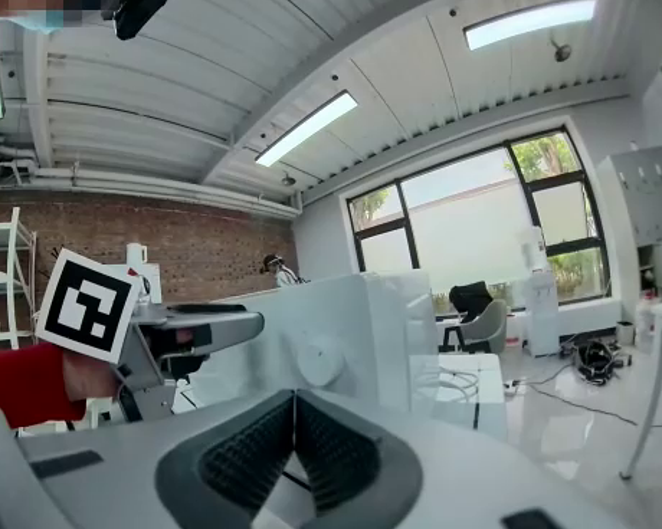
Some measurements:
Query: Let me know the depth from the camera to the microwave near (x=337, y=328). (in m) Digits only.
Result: 0.17
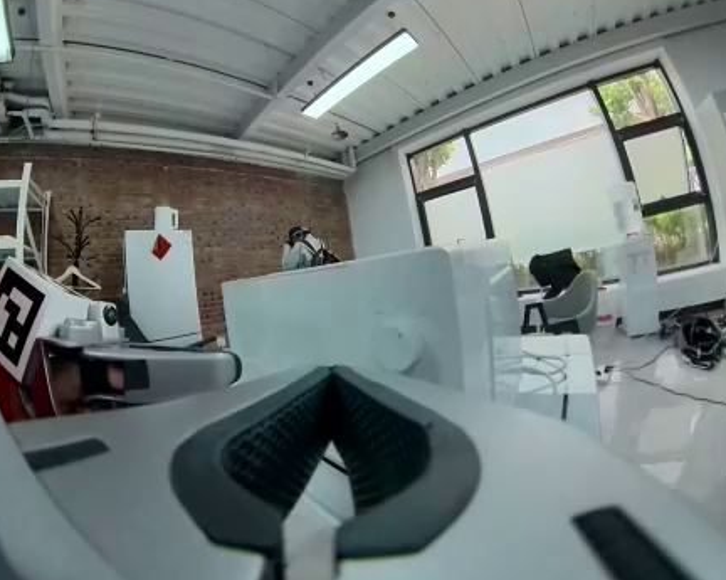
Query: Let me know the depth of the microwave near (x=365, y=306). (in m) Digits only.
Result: 0.22
